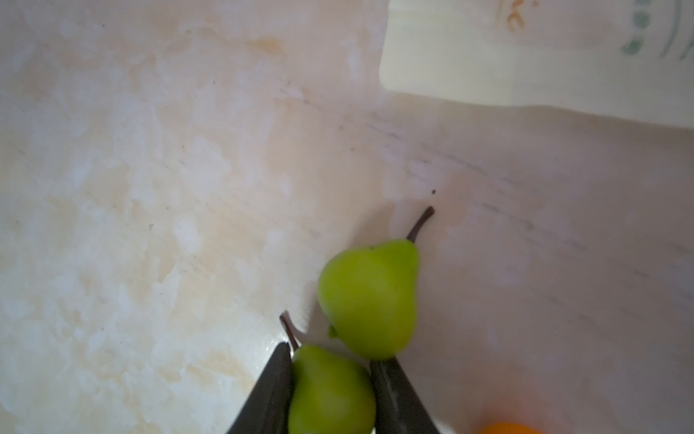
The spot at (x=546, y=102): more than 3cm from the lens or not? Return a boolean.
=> True
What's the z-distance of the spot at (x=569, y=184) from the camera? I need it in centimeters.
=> 8.5cm.
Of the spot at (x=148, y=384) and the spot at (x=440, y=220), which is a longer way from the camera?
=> The spot at (x=148, y=384).
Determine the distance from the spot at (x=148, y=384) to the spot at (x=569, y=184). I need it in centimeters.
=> 19.0cm.
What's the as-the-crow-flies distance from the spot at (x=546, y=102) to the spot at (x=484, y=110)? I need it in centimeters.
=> 1.7cm.
